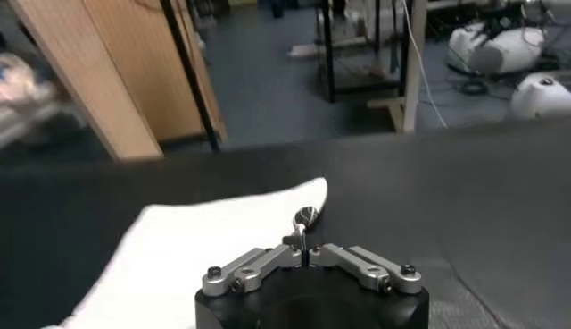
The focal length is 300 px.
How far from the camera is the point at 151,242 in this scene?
257 mm

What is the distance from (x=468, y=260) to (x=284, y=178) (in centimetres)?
17.0

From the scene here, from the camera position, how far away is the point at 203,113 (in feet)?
4.198

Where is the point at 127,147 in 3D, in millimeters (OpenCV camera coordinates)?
(-564, -78, 1030)

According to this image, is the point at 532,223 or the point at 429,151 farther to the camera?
the point at 429,151

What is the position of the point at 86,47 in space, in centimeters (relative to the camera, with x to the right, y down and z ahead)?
(-66.0, -39.9, 95.9)

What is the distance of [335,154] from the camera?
315 millimetres

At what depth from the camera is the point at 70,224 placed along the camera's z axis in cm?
29.7

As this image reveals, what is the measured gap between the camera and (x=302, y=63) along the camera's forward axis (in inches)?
115.87

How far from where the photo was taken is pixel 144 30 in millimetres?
1483

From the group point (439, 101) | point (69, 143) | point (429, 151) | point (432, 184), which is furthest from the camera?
point (69, 143)

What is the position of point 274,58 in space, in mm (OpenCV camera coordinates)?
(-139, -1201, 3197)

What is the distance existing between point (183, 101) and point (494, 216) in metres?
1.745

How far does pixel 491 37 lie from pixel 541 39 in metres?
0.721

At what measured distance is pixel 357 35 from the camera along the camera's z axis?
3154mm

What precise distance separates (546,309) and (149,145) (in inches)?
53.60

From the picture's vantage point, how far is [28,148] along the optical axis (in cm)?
232.5

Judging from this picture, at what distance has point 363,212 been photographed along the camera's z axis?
246 mm

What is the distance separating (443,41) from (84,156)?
3204mm

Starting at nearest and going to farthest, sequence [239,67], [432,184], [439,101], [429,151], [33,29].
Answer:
[432,184]
[429,151]
[33,29]
[439,101]
[239,67]

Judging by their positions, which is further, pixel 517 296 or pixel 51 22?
pixel 51 22

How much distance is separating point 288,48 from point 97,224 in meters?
3.449

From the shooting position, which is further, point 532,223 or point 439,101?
point 439,101
